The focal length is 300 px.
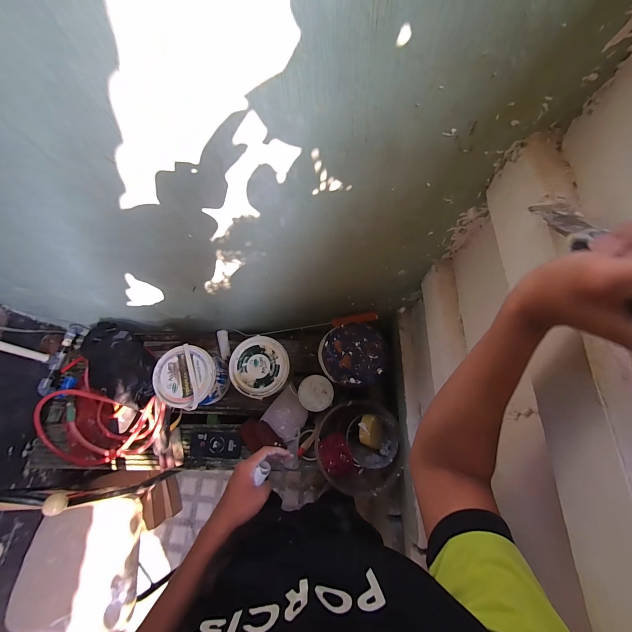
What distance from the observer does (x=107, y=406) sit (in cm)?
100.2

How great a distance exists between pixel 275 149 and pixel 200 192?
0.14m

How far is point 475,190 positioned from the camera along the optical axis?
432 mm

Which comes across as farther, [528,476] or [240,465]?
[240,465]

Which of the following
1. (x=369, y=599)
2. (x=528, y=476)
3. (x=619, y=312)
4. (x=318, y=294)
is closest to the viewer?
(x=619, y=312)

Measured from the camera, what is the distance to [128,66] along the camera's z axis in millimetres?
286

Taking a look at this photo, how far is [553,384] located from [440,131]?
307 millimetres

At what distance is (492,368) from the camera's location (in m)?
0.28

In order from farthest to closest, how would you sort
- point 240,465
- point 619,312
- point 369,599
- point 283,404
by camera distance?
point 283,404, point 240,465, point 369,599, point 619,312

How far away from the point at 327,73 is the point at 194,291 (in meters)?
0.61

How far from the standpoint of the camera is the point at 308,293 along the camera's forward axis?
83.4 cm

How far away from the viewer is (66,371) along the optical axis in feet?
3.43

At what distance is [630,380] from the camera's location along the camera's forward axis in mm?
252

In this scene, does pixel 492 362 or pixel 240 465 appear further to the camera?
pixel 240 465

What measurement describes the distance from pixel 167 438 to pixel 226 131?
36.56 inches

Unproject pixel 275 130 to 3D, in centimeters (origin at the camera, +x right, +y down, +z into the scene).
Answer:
(-4.7, -21.8, 34.8)

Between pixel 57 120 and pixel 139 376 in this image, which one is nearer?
pixel 57 120

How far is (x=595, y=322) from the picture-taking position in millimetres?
189

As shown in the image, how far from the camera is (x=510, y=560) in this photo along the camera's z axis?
252 mm

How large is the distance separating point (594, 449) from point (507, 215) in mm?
268

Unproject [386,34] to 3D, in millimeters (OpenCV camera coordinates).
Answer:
(62, -247, 259)

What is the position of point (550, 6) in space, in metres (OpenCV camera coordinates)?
(0.188, -0.248, 0.237)

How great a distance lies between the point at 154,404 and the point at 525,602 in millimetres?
1027
